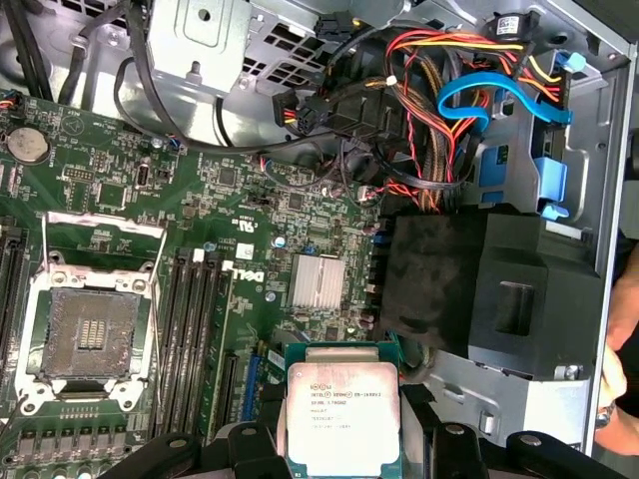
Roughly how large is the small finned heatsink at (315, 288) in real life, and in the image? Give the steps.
Real size ≈ 4.2 cm
Edge pixels: (314, 307), (319, 256)
Apparent size = sqrt((319 - 314)^2 + (307 - 256)^2) = 51 px
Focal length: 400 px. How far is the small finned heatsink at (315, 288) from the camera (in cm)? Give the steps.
Depth = focal length * real size / apparent size = 400 * 4.2 / 51 = 32.9 cm
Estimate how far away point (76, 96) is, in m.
0.263
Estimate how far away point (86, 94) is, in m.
0.265
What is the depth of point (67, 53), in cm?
26.0
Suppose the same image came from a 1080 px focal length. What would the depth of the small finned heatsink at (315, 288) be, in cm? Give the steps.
Depth = focal length * real size / apparent size = 1080 * 4.2 / 51 = 88.9 cm
